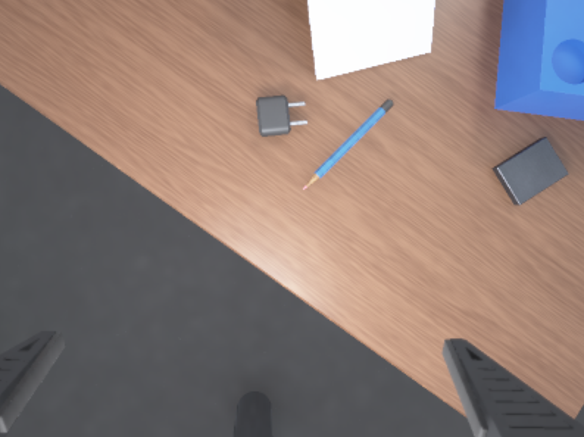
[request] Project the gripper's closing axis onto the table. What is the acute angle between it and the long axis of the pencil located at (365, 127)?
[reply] roughly 46°
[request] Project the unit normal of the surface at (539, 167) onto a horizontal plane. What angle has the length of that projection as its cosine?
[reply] roughly 90°
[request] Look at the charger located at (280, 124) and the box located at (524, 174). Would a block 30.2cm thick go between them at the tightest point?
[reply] nope
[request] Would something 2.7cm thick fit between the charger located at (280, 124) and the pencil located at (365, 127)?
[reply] yep
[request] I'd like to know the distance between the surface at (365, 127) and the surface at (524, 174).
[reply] roughly 17.1cm
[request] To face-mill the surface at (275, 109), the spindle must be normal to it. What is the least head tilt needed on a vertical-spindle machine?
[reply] roughly 0°
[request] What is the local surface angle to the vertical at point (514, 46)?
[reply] roughly 0°
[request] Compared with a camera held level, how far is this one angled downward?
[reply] roughly 86°
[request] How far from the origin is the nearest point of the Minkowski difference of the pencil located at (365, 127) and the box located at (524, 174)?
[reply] roughly 12.3cm
